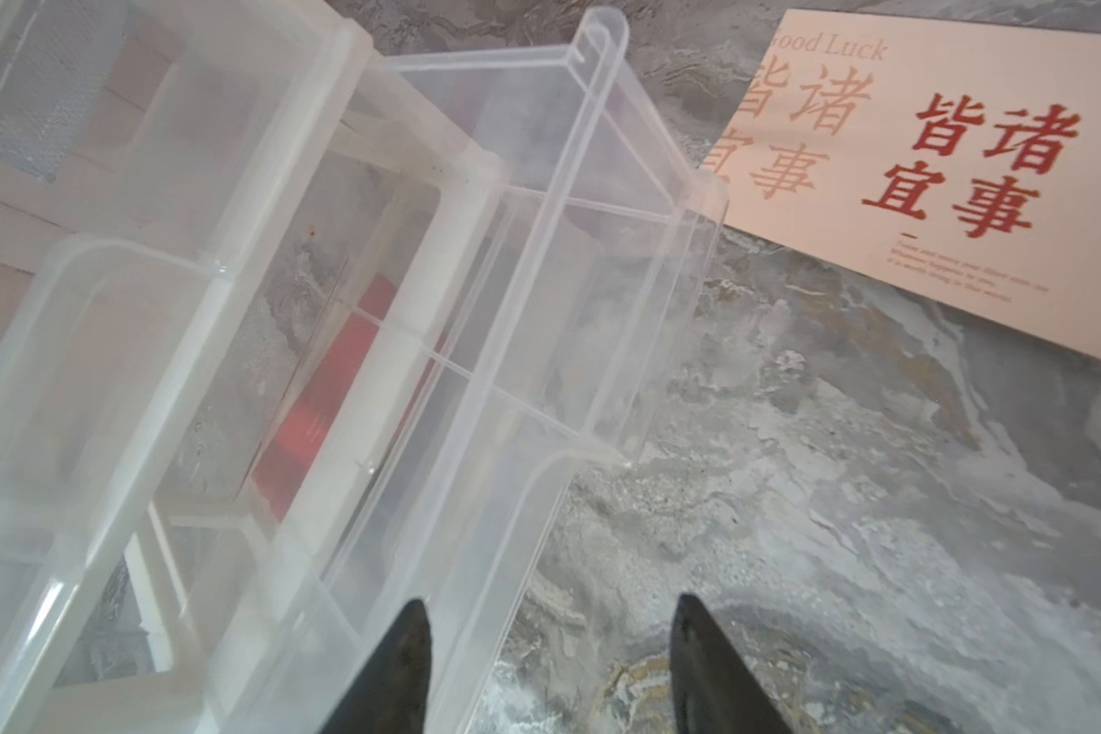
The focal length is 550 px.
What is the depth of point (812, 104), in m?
0.22
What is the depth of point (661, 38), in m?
0.28
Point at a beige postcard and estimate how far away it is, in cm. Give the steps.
Location: (989, 165)
Endpoints: (919, 293), (1014, 27)
Apparent span = sqrt((1014 - 919)^2 + (293 - 27)^2) = 282 px
Actual span ≈ 9.1 cm
Distance = focal length * actual span / apparent span = 550 * 9.1 / 282 = 17.7 cm
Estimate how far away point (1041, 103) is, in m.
0.17
